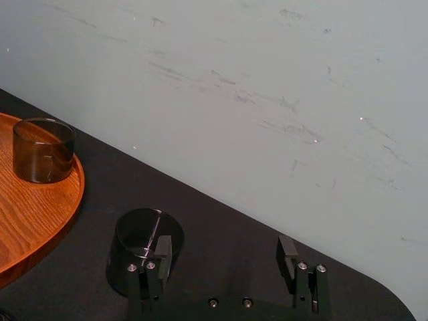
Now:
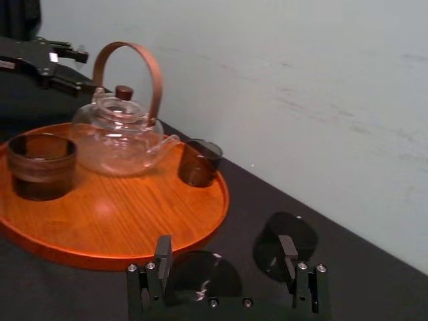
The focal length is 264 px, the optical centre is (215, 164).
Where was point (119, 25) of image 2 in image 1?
out of view
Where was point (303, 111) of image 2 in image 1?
[182, 79]
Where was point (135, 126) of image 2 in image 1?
out of view
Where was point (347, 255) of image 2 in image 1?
[233, 243]
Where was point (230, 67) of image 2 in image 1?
[90, 22]
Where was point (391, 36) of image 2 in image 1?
out of view
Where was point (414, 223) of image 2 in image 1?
[301, 198]
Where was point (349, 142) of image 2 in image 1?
[233, 115]
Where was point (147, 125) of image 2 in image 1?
out of view
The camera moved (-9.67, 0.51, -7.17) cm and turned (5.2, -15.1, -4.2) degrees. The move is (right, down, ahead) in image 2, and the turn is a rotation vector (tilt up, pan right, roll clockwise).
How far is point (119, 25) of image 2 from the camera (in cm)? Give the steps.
Match in image 1: out of view, so can't triangulate
Depth by eye: about 69.6 cm
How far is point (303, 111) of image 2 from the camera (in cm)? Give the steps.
Match in image 1: (182, 79)
Lens distortion: small
With the camera's turn undone = (182, 79) rotated by (-5.2, 15.1, 4.2) degrees = (257, 105)
Parallax in x = 257 - 303 = -46 px
Pixels from centre = 257 - 215 = 42 px
Depth = (focal length * move right - pixels from centre * move ahead) / parallax = (264 * (-9.67) - 42 * (-7.17)) / (-46) = (-2552.88 - (-301.14)) / (-46) = -2251.74 / (-46) = 49.0 cm
